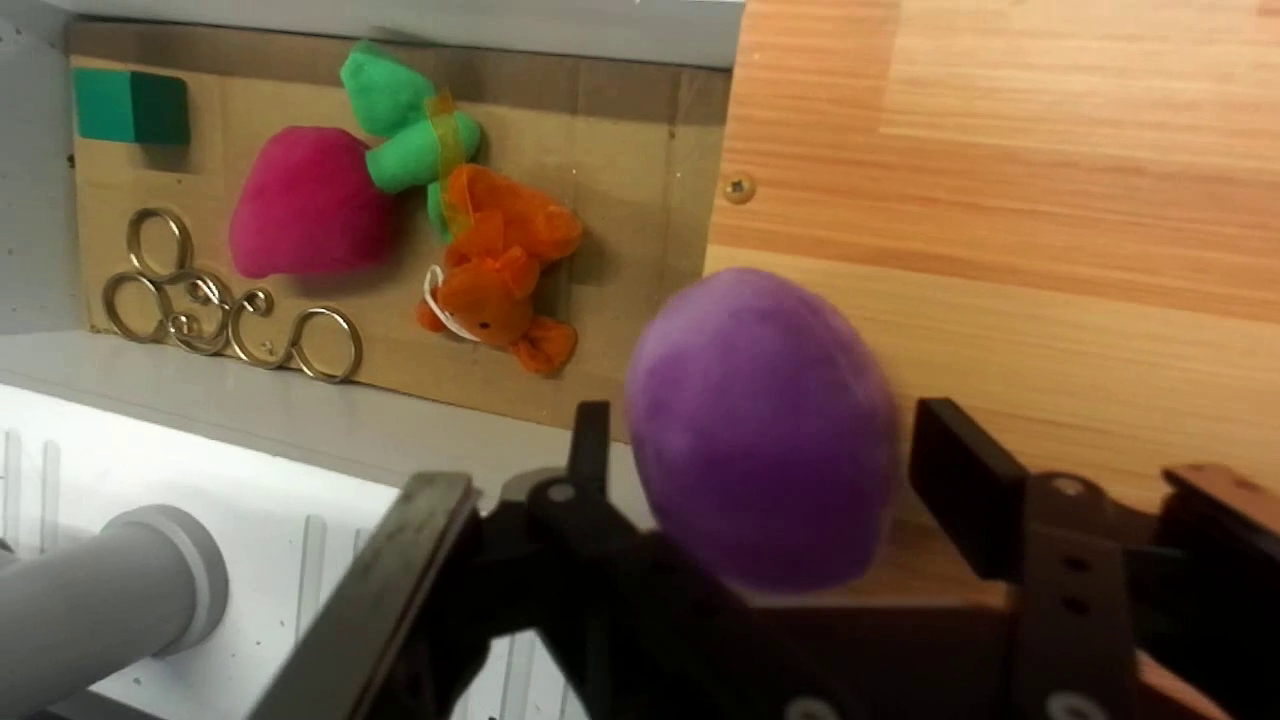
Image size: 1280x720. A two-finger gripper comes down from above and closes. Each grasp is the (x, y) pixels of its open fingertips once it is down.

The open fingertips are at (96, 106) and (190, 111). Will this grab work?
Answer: Yes

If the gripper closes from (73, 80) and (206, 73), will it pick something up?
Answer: Yes

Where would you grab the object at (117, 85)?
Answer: [[130, 49], [147, 164]]

